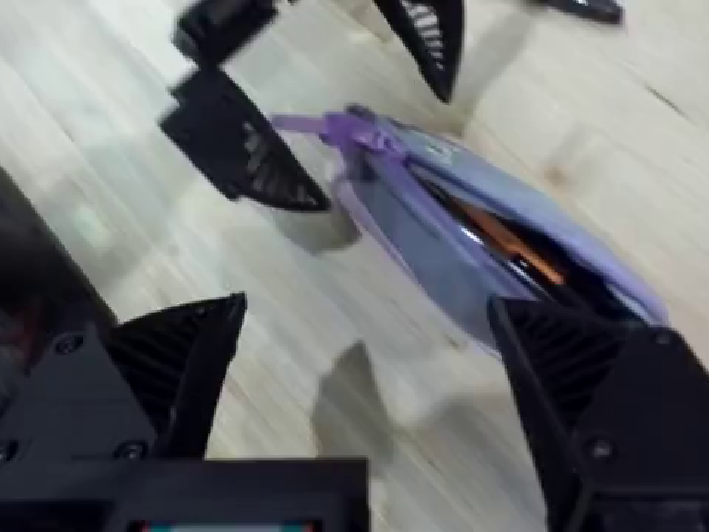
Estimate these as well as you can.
camera distance: the surface at (668,259) less than the orange-red pen seen at (517,247)? Answer in JSON. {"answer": false}
In three-dimensional space, how far apart are the orange-red pen seen at (517,247) and the surface at (684,31) in metres? Round it. Answer in JSON. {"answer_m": 0.21}
does the surface at (514,321) sit further than 0.1 meters away from the lens
Answer in JSON. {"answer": true}
The surface at (296,473) or the surface at (684,31): which one is farther away from the camera? Answer in JSON. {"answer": "surface at (684,31)"}
